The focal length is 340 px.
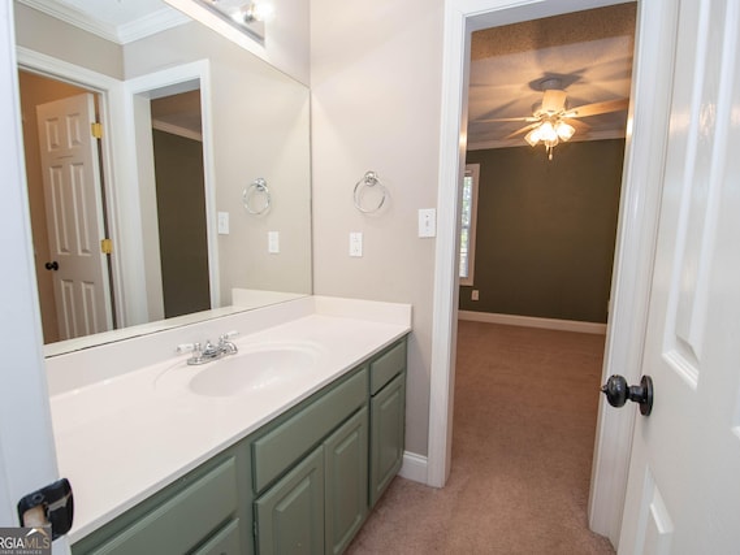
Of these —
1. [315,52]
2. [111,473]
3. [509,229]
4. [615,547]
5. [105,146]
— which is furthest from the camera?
[509,229]

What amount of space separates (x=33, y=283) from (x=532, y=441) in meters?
2.45

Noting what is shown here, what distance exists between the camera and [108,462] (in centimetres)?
69

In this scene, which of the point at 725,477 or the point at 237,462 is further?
the point at 237,462

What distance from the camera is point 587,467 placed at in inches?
73.7

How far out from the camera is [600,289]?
164 inches

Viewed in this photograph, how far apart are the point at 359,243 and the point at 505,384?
201 centimetres

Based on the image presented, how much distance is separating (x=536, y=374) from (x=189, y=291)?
2.98 metres

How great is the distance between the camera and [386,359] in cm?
150

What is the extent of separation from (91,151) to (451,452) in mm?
2160

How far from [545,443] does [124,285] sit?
7.73 feet

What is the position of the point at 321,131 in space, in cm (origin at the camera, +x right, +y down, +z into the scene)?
(-25, -78, 184)

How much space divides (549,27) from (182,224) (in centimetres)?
235

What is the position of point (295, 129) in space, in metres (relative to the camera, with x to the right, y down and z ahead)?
(-0.39, -0.79, 1.84)

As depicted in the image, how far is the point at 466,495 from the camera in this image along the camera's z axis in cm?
168

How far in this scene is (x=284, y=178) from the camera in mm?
1811

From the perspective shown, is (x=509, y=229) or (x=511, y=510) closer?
(x=511, y=510)

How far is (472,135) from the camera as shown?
4314 millimetres

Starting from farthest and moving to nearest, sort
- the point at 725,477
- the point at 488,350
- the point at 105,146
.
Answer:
the point at 488,350, the point at 105,146, the point at 725,477

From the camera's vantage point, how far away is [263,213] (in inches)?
68.7

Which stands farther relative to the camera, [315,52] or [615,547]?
[315,52]

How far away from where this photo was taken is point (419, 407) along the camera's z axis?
1746 mm

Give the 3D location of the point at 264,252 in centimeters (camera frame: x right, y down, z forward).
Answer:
(-53, -13, 178)
